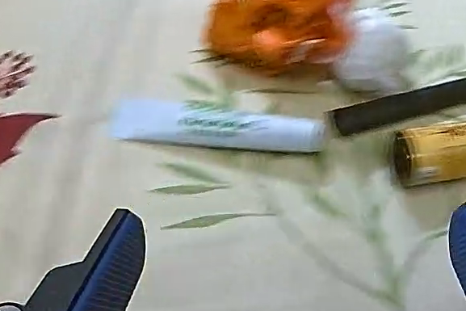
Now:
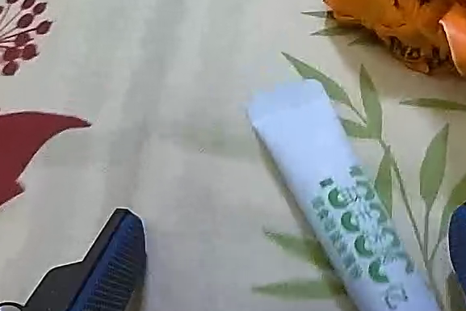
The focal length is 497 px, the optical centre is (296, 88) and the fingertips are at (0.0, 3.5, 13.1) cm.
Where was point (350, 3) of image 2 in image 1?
[212, 38]
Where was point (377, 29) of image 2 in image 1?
[230, 51]
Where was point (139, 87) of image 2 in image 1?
[88, 98]
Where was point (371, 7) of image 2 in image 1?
[223, 37]
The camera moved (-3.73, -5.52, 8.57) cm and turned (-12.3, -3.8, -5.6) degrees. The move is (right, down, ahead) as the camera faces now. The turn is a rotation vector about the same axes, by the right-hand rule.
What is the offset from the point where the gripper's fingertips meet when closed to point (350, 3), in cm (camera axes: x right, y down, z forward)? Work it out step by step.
Match in image 1: (212, 38)
Lens distortion: small
Without the rotation = (212, 38) rotated by (12.3, 3.8, 5.6) degrees = (253, -80)
Shift in x = 253 − 350 = -97 px
Pixels from centre = 253 − 296 = -43 px
Depth = (focal length × move right − pixels from centre × move ahead) / shift = (497 × (-3.73) − (-43) × 8.57) / (-97) = (-1853.81 − (-368.51)) / (-97) = -1485.3 / (-97) = 15.3 cm
Right of the camera = (x − centre x) × depth / focal length = (350 − 296) × 15.3 / 497 = 1.7 cm
Down from the camera = (y − centre y) × depth / focal length = (3 − 88) × 15.3 / 497 = -2.6 cm
From the fingertips = (right, down, depth) − fingertips = (1.7, -2.6, 15.3) − (0.0, 3.5, 13.1) = (1.7, -6.1, 2.2) cm
Between the fingers? no
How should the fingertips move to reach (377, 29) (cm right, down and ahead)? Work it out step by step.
Match in image 1: (230, 51)
Lens distortion: small
Without the rotation = (230, 51) rotated by (12.3, 3.8, 5.6) degrees = (271, -64)
Shift in x = 271 − 377 = -106 px
Pixels from centre = 271 − 296 = -25 px
Depth = (focal length × move right − pixels from centre × move ahead) / shift = (497 × (-3.73) − (-25) × 8.57) / (-106) = (-1853.81 − (-214.25)) / (-106) = -1639.56 / (-106) = 15.5 cm
Right of the camera = (x − centre x) × depth / focal length = (377 − 296) × 15.5 / 497 = 2.5 cm
Down from the camera = (y − centre y) × depth / focal length = (29 − 88) × 15.5 / 497 = -1.8 cm
From the fingertips = (right, down, depth) − fingertips = (2.5, -1.8, 15.5) − (0.0, 3.5, 13.1) = (2.5, -5.3, 2.4) cm
Between the fingers? no
